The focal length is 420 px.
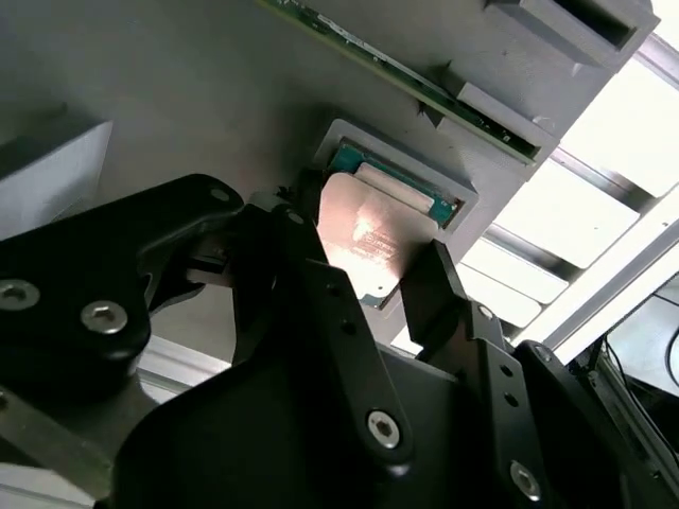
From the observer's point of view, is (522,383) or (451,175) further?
(451,175)

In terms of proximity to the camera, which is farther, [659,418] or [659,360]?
[659,418]

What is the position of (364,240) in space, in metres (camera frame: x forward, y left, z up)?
(0.145, -0.009, 0.004)

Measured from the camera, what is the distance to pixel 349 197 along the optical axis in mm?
137

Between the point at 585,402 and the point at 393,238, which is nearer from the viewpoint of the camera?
the point at 585,402

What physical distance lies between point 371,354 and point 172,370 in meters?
0.180

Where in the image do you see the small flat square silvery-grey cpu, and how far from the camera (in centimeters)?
[365, 228], 14.3 centimeters

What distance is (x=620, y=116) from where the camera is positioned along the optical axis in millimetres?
148

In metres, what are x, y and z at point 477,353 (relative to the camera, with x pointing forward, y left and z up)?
(0.096, -0.032, -0.023)

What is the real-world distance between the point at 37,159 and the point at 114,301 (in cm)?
7.7

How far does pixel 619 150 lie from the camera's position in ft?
0.507

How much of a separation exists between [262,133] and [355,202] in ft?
0.137

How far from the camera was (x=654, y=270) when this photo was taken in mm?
184

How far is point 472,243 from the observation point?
6.67 inches

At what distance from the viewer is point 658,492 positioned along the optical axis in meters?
0.081

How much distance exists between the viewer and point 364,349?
0.076m

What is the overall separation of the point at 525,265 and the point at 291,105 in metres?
0.120

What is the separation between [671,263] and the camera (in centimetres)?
18.2
